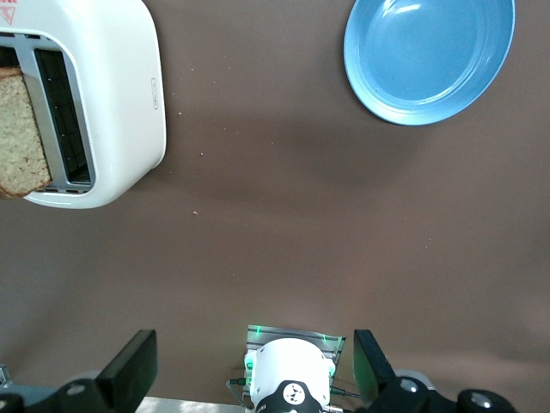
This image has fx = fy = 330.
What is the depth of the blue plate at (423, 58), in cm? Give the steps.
True size ≈ 19.3 cm
Edge pixels: (345, 62), (503, 62)
Apparent size = 503 - 345 = 158 px
Depth = focal length · true size / apparent size = 330 · 19.3 / 158 = 40.3 cm
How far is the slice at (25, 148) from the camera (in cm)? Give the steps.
True size ≈ 10.0 cm
Edge pixels: (25, 88), (25, 194)
Apparent size = 194 - 88 = 106 px
Depth = focal length · true size / apparent size = 330 · 10.0 / 106 = 31.1 cm
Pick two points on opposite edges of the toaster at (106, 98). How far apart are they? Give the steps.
True size ≈ 15.3 cm
Edge pixels: (33, 105), (162, 93)
Apparent size = √((162 - 33)² + (105 - 93)²) = 130 px
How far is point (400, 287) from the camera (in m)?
0.603
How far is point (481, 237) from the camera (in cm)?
54.9
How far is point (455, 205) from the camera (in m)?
0.524
